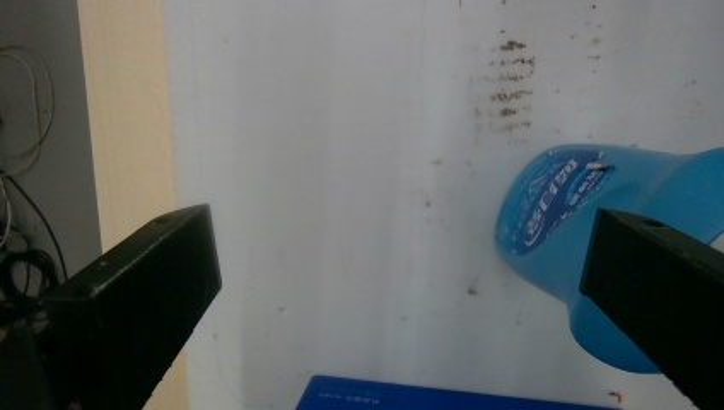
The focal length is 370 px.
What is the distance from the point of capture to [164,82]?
316 millimetres

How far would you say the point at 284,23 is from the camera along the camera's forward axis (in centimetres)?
27.8

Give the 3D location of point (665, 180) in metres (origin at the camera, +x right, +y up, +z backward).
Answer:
(0.097, 0.008, -0.117)

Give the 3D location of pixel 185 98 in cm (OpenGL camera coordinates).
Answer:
(-14.3, 8.7, -29.9)

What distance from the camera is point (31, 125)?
44.91 inches

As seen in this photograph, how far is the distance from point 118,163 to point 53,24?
112.3 centimetres

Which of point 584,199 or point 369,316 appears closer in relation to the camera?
point 584,199

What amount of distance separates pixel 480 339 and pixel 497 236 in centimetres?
8.9

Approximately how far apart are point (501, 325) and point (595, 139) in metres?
0.15

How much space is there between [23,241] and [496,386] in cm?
152.4

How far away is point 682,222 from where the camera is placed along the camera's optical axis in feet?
0.38

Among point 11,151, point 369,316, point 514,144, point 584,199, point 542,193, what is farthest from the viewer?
point 11,151

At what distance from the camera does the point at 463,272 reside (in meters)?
0.29

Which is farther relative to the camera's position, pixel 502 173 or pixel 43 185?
pixel 43 185

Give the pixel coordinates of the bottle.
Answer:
(584, 231)

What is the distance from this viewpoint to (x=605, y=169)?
15.8 centimetres

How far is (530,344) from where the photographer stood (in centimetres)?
28.6

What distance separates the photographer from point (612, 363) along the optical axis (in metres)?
0.14
